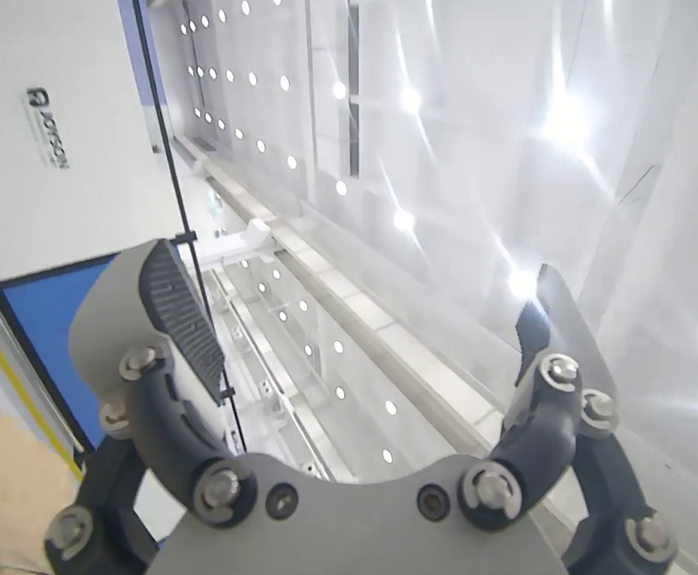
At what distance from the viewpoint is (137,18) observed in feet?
5.389

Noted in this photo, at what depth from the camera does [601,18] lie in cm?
257.2

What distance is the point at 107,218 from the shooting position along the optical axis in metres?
2.058

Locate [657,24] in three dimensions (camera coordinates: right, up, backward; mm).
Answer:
(2350, 1986, -2296)

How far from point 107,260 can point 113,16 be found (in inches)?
52.52

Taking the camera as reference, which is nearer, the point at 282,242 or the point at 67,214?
the point at 67,214

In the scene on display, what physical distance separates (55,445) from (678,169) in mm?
4991

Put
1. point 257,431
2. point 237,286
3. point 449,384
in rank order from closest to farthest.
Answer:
point 449,384 → point 257,431 → point 237,286

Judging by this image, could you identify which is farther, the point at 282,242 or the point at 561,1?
the point at 282,242

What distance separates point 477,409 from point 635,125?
13.925ft

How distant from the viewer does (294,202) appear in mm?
8146

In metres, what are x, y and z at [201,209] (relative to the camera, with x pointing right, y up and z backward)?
(-3.674, 1.941, -8.841)

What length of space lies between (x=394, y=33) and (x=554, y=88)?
227.5cm

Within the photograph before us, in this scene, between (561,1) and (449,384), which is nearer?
(561,1)

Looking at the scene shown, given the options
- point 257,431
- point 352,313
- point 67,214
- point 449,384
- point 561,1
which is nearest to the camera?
point 67,214

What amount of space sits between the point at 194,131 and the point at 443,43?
7859 mm

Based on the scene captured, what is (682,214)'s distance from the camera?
2.717m

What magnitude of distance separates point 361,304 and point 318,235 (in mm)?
1935

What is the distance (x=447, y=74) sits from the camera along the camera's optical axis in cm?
394.7

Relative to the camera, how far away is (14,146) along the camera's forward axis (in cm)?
167.3

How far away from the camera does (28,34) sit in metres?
1.468

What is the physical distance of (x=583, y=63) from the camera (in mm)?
2845

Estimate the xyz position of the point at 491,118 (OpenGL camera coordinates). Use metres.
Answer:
(1.598, 1.883, -3.786)
